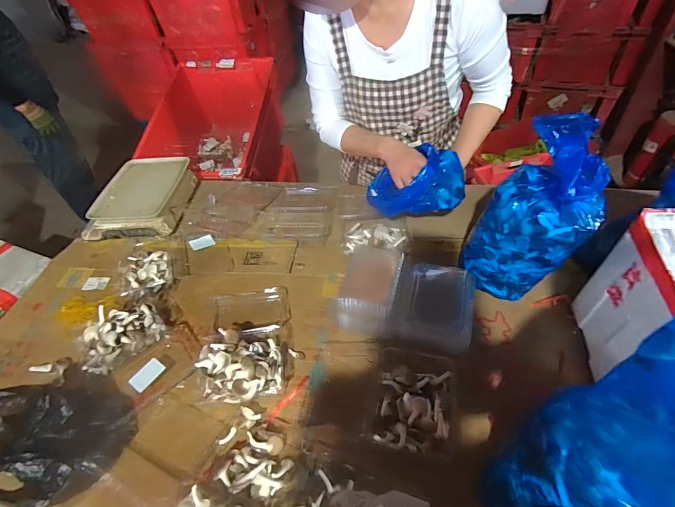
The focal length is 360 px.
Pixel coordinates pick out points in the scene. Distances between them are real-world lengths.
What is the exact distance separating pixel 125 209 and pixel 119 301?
31.3 centimetres

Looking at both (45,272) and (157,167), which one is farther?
(157,167)

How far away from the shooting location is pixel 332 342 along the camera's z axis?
2.461 ft

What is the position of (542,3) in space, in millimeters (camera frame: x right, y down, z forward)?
(1053, -1286, 1867)

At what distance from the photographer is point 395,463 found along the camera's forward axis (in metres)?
0.578

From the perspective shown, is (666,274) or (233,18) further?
(233,18)

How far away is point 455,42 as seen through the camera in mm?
713

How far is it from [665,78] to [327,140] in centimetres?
170.9

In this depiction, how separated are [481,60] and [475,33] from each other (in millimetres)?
73

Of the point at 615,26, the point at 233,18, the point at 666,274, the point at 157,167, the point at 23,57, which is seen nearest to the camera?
the point at 666,274

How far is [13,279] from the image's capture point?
142.0 centimetres

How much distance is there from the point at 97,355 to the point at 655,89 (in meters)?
2.362

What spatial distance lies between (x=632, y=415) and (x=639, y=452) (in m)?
0.040

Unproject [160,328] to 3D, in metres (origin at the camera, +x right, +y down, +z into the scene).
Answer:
(-0.383, 0.162, 0.785)

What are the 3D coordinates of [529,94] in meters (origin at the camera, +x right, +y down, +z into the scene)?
(1.124, -0.929, 2.118)

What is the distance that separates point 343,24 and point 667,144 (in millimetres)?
1718

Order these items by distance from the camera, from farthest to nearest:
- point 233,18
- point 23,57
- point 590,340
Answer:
point 233,18 > point 23,57 > point 590,340

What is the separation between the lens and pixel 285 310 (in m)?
0.815

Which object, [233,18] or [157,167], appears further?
[233,18]

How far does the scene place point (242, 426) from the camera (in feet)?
2.113

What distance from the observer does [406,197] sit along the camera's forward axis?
0.769 meters

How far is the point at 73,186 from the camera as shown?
2.047 m

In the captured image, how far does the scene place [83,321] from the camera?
825mm
